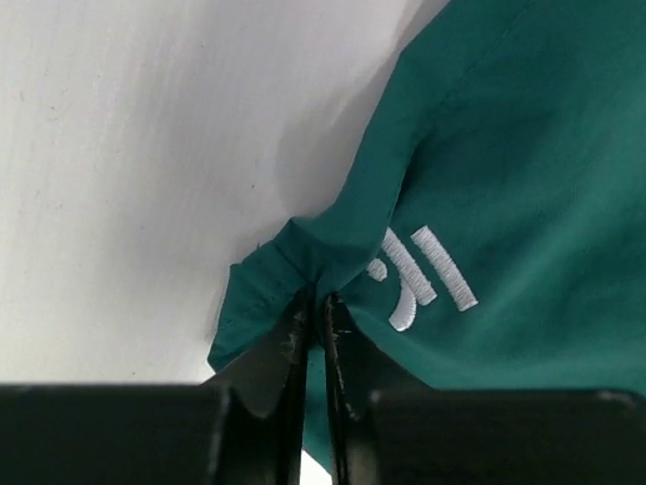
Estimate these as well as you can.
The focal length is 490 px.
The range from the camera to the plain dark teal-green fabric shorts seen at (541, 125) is 0.128 meters.
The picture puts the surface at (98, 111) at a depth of 0.137 meters.
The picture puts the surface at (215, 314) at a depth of 0.162 meters.
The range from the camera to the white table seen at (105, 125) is 0.138 meters.
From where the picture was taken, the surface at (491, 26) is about 0.123 meters away.
